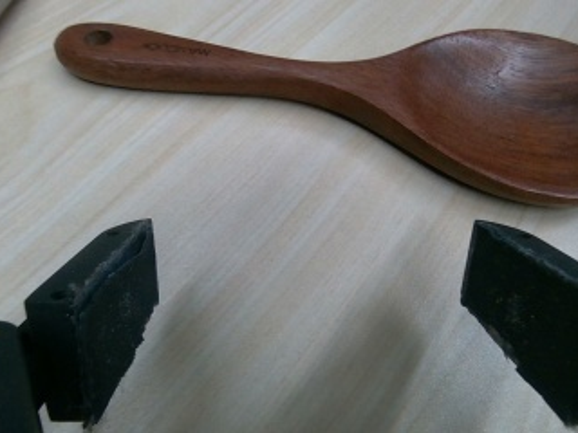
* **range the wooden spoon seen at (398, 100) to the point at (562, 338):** 9 centimetres
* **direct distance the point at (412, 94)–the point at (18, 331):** 13 centimetres
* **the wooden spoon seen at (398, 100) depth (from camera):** 14 centimetres
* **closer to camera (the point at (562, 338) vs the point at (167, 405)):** The point at (562, 338)
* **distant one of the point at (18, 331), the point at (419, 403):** The point at (419, 403)
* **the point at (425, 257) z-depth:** 13 centimetres
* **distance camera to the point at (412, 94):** 14 centimetres
